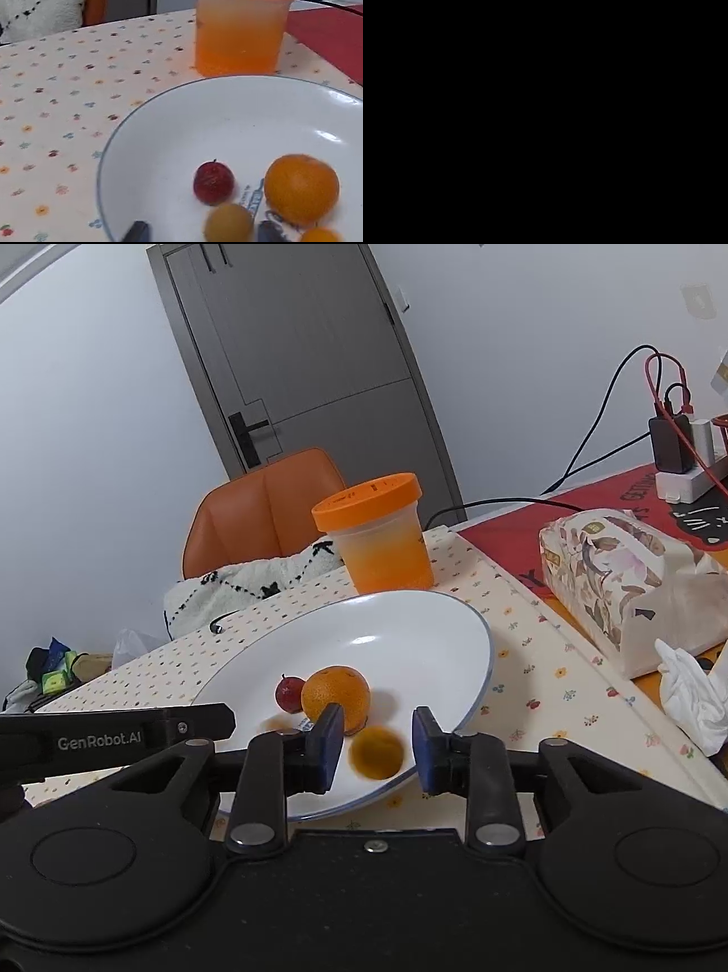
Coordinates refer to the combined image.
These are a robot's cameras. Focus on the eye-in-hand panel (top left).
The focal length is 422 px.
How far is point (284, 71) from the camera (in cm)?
38.3
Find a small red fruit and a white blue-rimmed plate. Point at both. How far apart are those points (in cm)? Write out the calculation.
Small red fruit: pixel (213, 182), depth: about 23.1 cm
White blue-rimmed plate: pixel (267, 121), depth: about 28.6 cm
Offset across the image: about 5.1 cm
Depth offset = 28.6 - 23.1 = 5.5 cm
Total distance = sqrt(offset across the image^2 + depth offset^2) = sqrt(5.1^2 + 5.5^2) = 7.5 cm
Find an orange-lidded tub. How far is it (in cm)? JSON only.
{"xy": [244, 15], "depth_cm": 31.7}
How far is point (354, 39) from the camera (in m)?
0.464
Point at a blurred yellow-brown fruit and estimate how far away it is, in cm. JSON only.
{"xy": [228, 230], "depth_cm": 20.3}
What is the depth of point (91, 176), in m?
0.256
